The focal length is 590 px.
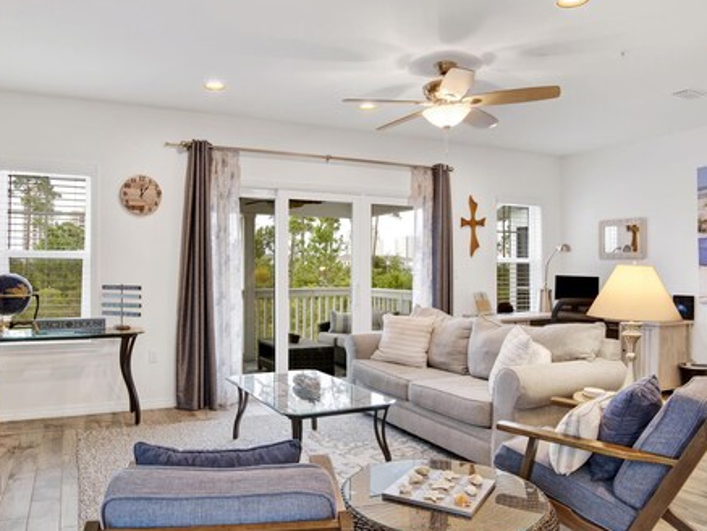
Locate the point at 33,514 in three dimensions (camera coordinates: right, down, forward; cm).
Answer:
(-161, 125, 293)

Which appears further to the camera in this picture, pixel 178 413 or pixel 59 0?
pixel 178 413

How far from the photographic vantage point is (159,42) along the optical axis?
3.68 metres

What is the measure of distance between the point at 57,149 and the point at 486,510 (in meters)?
4.41

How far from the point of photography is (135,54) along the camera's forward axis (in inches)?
152

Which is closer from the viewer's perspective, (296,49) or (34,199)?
(296,49)

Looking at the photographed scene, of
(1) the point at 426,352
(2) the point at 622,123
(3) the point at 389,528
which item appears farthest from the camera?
(2) the point at 622,123

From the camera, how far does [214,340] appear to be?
16.8ft

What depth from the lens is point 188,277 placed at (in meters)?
5.07

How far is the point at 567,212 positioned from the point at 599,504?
5585 millimetres

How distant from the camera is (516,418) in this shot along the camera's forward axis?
130 inches

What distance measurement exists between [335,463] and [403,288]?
3025mm

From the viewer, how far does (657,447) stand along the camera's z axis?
2.20m

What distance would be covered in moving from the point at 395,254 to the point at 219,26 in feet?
11.2

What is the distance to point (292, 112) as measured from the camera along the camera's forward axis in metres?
5.31

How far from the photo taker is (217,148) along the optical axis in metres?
5.28

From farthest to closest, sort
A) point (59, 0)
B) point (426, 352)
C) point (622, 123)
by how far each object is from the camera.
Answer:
point (622, 123) → point (426, 352) → point (59, 0)

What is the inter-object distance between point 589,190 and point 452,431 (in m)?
4.52

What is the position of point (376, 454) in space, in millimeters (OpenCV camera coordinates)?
(147, 1231, 3836)

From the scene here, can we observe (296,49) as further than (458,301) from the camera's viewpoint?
No

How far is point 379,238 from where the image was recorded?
6.27 metres

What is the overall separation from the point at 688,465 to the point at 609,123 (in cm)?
442

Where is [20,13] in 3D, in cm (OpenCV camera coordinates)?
(-187, -141, 326)
